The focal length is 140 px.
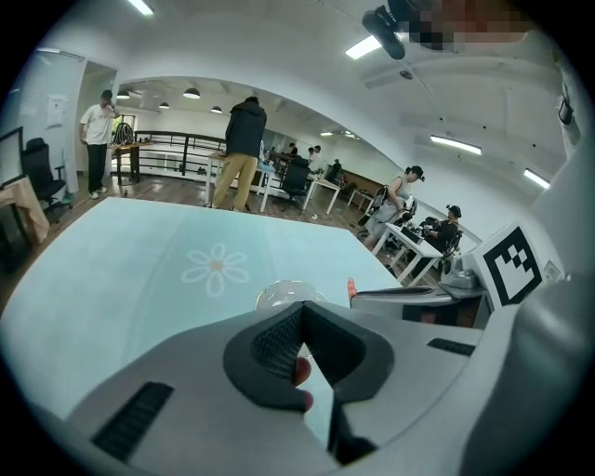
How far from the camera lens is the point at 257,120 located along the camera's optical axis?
1239mm

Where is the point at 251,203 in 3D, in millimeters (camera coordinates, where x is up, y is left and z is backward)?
(584, 839, -2381)

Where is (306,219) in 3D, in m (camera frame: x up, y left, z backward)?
(0.298, -0.136, -2.553)

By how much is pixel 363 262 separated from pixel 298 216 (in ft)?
6.958

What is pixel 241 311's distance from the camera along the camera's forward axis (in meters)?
0.233

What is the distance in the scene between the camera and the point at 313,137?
192.89 inches

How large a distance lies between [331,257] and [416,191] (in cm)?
468.4

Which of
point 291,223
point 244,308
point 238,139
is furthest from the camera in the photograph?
point 238,139

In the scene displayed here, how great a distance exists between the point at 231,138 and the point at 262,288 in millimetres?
1642

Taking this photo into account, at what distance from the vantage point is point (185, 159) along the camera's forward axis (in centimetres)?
211.7

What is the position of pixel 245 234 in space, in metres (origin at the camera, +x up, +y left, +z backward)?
(0.004, 0.168, -0.430)

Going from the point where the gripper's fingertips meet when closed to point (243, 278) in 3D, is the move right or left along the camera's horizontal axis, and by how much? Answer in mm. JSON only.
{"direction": "left", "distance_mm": 133}

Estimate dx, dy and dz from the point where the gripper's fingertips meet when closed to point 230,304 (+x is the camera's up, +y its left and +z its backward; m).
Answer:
(-0.077, 0.139, -0.126)

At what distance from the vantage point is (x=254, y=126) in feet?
4.124

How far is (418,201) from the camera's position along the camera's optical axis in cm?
333.6

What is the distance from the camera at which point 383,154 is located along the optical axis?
3176 millimetres

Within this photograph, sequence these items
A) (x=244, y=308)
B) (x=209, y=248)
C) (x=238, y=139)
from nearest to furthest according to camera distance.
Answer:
(x=244, y=308), (x=209, y=248), (x=238, y=139)

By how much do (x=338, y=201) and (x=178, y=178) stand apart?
15.791 ft

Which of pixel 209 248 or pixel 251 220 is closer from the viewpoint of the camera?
pixel 209 248

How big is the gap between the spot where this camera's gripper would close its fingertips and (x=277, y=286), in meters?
0.191

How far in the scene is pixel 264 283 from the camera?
1.007ft

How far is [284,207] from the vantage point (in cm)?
272.0

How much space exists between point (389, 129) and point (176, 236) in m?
4.616

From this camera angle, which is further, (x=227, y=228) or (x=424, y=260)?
(x=424, y=260)

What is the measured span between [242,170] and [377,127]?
347.3 centimetres

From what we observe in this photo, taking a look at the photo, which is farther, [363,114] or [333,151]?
[333,151]

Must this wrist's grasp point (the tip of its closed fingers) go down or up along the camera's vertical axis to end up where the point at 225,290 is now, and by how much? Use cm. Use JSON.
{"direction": "down", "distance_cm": 5.8}
